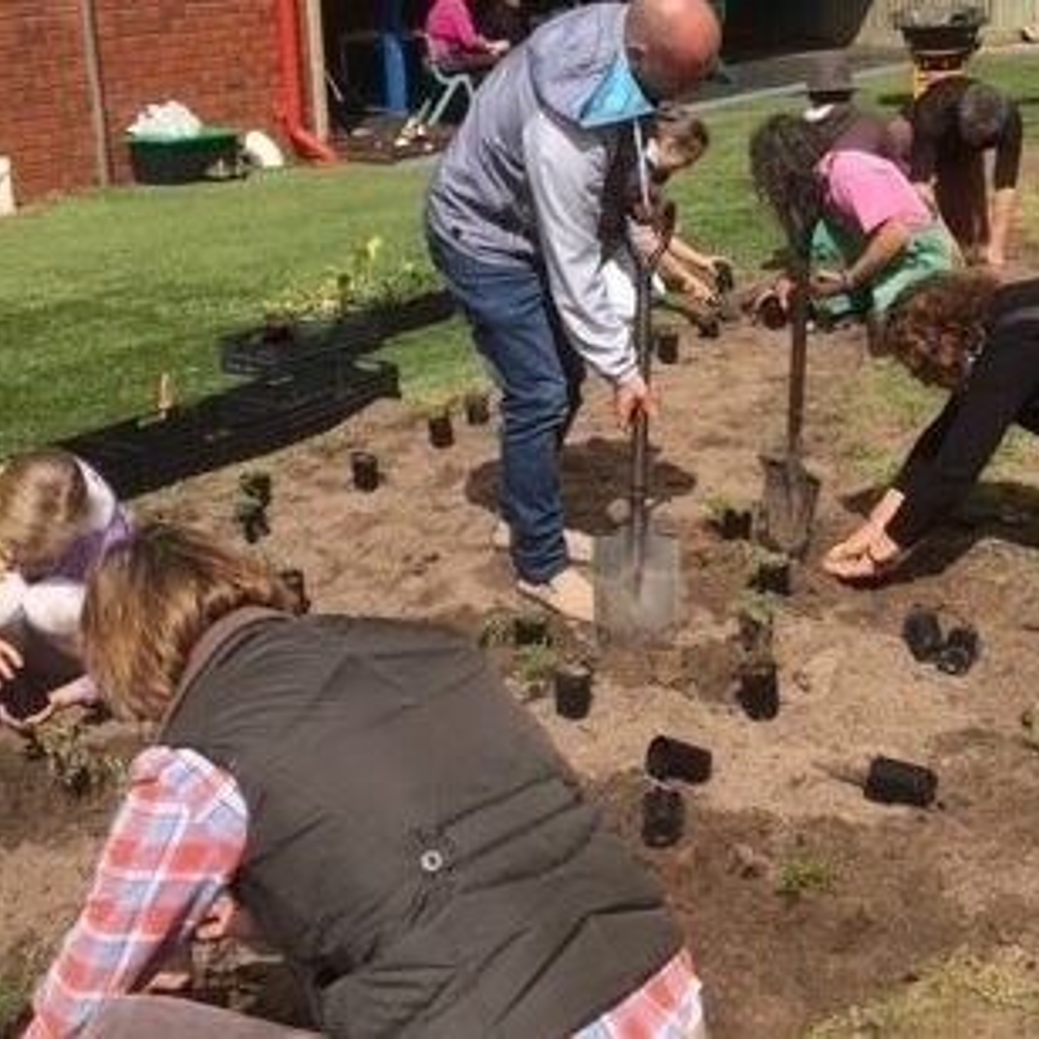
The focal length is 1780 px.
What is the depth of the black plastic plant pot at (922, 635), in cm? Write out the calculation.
Edge pixels: (923, 607), (923, 663)
Real size ≈ 15.9 cm
Size in pixels = 663 - 607 = 56 px
Distance = focal length * real size / size in pixels = 1780 * 15.9 / 56 = 505.4 cm
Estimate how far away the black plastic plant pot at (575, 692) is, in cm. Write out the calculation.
Edge pixels: (573, 664), (573, 721)
Real size ≈ 15.3 cm
Size in pixels = 721 - 664 = 57 px
Distance = focal length * real size / size in pixels = 1780 * 15.3 / 57 = 477.8 cm
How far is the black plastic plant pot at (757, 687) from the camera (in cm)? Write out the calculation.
Edge pixels: (757, 661), (757, 721)
Real size ≈ 15.9 cm
Size in pixels = 721 - 661 = 60 px
Distance = focal length * real size / size in pixels = 1780 * 15.9 / 60 = 471.7 cm
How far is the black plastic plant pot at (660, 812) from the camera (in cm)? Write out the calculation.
Edge pixels: (661, 784), (661, 848)
Real size ≈ 14.9 cm
Size in pixels = 848 - 784 = 64 px
Distance = focal length * real size / size in pixels = 1780 * 14.9 / 64 = 414.4 cm
